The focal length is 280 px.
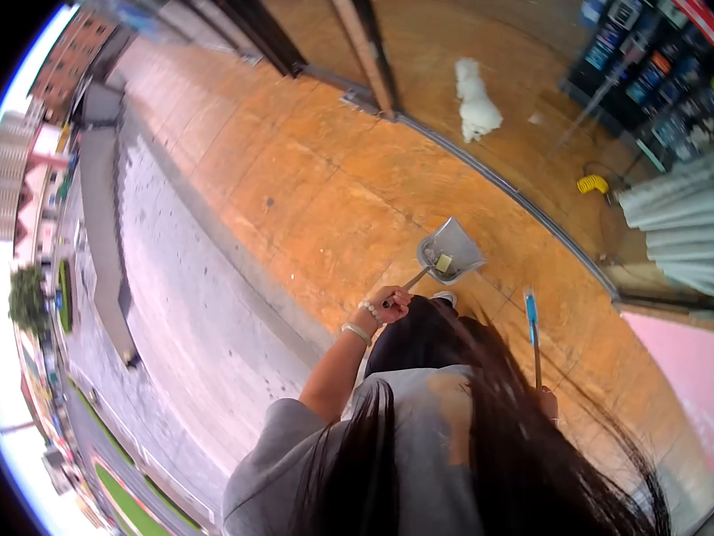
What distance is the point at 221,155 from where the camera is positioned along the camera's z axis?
1.865 m

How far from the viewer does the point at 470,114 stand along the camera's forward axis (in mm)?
1016

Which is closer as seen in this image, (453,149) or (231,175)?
(453,149)

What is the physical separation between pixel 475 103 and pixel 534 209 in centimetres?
64.7

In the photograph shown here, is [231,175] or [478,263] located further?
[231,175]

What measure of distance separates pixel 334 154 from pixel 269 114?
2.364 ft

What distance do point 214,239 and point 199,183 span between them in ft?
1.677

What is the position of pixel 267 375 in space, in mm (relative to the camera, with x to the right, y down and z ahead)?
(-725, 835, 1979)

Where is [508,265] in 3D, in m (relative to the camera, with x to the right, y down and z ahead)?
(0.776, -0.018, 1.256)

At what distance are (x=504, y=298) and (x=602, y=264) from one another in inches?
24.71

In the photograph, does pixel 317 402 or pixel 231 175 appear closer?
pixel 317 402

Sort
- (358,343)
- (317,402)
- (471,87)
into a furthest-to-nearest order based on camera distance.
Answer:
(471,87), (358,343), (317,402)

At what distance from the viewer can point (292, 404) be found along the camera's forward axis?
0.882 ft

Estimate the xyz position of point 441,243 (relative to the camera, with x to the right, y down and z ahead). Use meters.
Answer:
(0.387, -0.114, 1.224)

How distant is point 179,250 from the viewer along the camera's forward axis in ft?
7.918

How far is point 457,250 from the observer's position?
4.040 ft

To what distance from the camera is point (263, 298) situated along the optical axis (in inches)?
68.23

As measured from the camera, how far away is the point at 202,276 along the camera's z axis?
2.159m

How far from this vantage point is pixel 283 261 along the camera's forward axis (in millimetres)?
1597

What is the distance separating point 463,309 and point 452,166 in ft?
2.510

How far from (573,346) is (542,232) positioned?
68.2cm

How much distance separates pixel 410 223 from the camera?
55.72 inches

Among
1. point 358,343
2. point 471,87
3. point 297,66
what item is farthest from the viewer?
point 297,66
